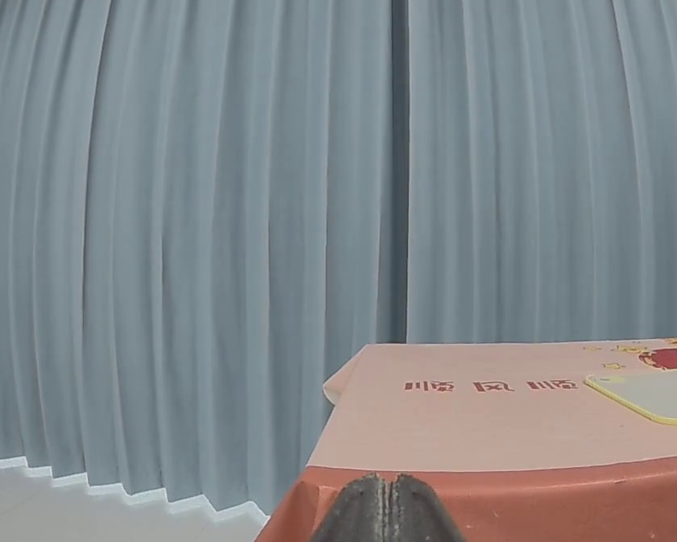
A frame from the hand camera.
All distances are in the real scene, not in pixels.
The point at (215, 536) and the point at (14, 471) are 1.09 metres apart.
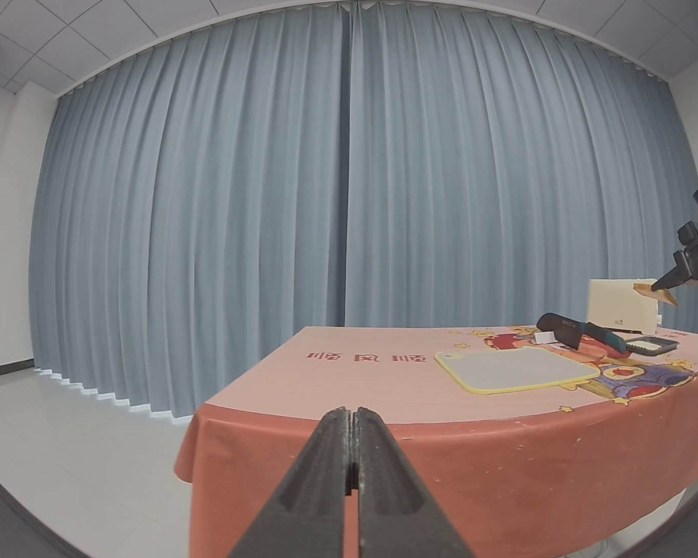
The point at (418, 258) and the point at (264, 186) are 0.90 metres apart.
